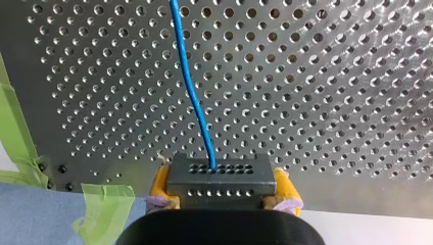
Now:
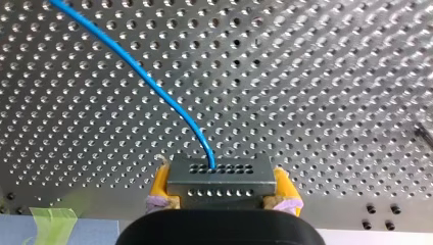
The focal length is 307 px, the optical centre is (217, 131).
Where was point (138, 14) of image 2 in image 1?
out of view
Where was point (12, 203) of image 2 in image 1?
[62, 177]
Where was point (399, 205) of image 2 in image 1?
out of view
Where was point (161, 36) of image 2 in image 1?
out of view
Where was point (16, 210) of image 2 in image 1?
[66, 186]
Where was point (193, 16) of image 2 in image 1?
out of view
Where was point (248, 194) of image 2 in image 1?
moved
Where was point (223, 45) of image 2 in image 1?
out of view
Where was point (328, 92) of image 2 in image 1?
out of view
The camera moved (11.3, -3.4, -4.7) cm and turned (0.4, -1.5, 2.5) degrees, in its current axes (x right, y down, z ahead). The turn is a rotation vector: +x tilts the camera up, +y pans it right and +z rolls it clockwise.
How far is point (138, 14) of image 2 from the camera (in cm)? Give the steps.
Same point in image 1: out of view, so can't triangulate
Depth by eye ≈ 28.9 cm
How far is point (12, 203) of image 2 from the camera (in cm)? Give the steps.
Same point in image 1: (62, 177)
Lens distortion: small
Corrected for the turn = (62, 177) rotated by (-0.4, 1.5, -2.5) degrees = (74, 185)
Parallax in x = 74 - 12 = 62 px
Pixels from centre = 74 - 217 = -143 px
Depth = (focal length × move right - pixels from centre × move ahead) / parallax = (307 × 11.3 - (-143) × (-4.7)) / 62 = (3469.1 - 672.1) / 62 = 2797 / 62 = 45.1 cm
